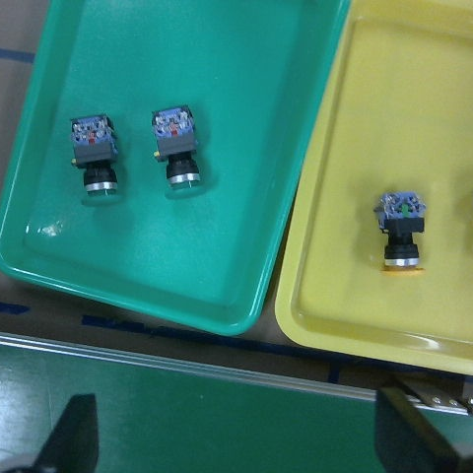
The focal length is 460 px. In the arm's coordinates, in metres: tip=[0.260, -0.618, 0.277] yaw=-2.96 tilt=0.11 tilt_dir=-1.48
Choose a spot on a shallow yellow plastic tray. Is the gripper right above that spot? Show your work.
Shallow yellow plastic tray: at (415, 117)
Going straight down, the gripper lands at: (210, 298)
Error right in the picture ≈ 0.193 m
Error up in the picture ≈ 0.164 m
Picture right, in the arm's axes = (cos(yaw), sin(yaw)) = (cos(-2.96), sin(-2.96)) = (-0.984, -0.181)
Picture up, in the arm's axes = (-sin(yaw), cos(yaw)) = (0.181, -0.984)
Move = error right × picture right + error up × picture up = 0.193 × (-0.984, -0.181) + 0.164 × (0.181, -0.984) = (-0.160, -0.196) m
Target = tip + move = (0.260, -0.618) + (-0.160, -0.196) = (0.100, -0.814) m
Distance to move = √((-0.160)² + (-0.196)²) = 0.253 m
Lined up (within 0.02 m)? 0.253 ≥ 0.02, so no
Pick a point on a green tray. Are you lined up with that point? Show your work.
Green tray: at (189, 260)
Going straight down, the gripper lands at: (210, 298)
Error right in the picture ≈ -0.019 m
Error up in the picture ≈ 0.036 m
Picture right, in the arm's axes = (cos(yaw), sin(yaw)) = (cos(-2.96), sin(-2.96)) = (-0.984, -0.181)
Picture up, in the arm's axes = (-sin(yaw), cos(yaw)) = (0.181, -0.984)
Move = error right × picture right + error up × picture up = -0.019 × (-0.984, -0.181) + 0.036 × (0.181, -0.984) = (0.025, -0.032) m
Target = tip + move = (0.260, -0.618) + (0.025, -0.032) = (0.285, -0.650) m
Distance to move = √(0.025² + (-0.032)²) = 0.041 m
Lined up (within 0.02 m)? 0.041 ≥ 0.02, so no
